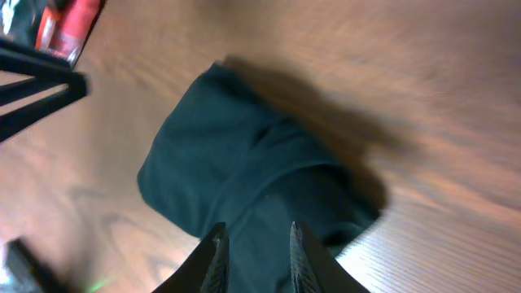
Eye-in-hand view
1. How far to the left or right of where the gripper is pointing is the dark cloth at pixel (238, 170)?
0.016 m to the left
2. Advance the TCP 0.06 m along its approach direction: would it remain short of the dark cloth? Write 1 for yes and 0 for no.
1
